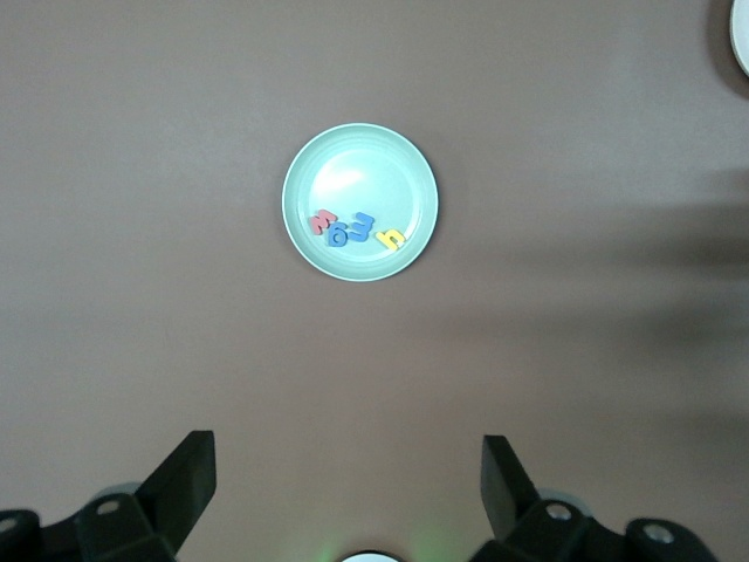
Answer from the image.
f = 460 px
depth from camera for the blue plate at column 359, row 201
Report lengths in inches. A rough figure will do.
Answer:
24 in.
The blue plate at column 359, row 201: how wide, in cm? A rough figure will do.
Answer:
20 cm.
